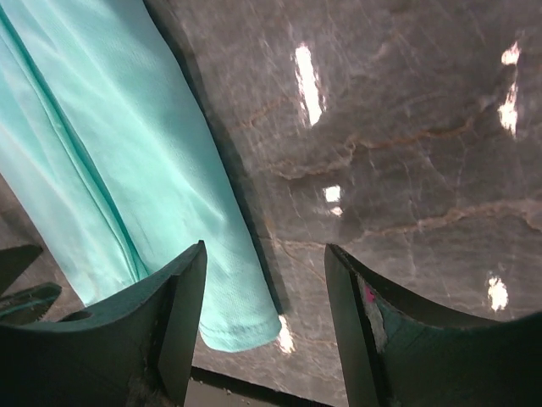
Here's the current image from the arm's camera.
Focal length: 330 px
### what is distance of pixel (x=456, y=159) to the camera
0.119 metres

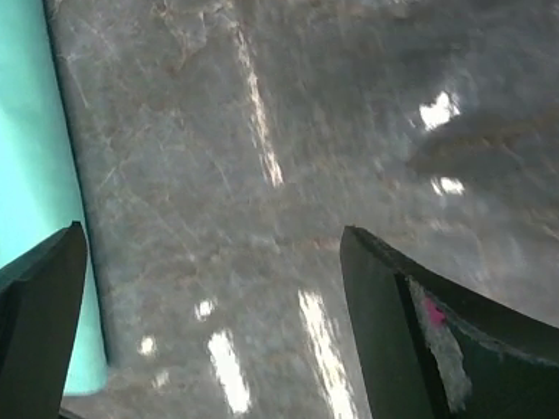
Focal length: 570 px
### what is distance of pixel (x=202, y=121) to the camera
0.196 metres

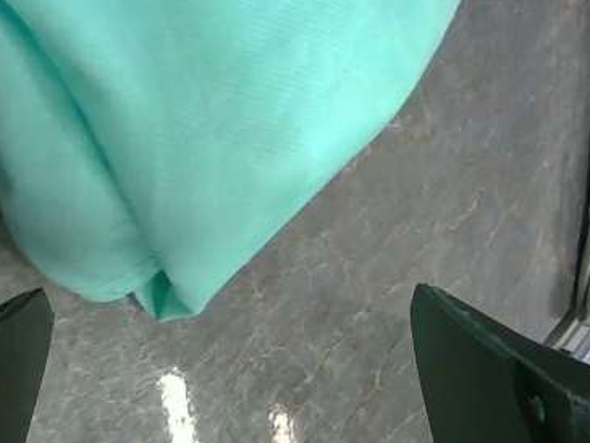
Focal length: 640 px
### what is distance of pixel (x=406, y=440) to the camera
0.383 metres

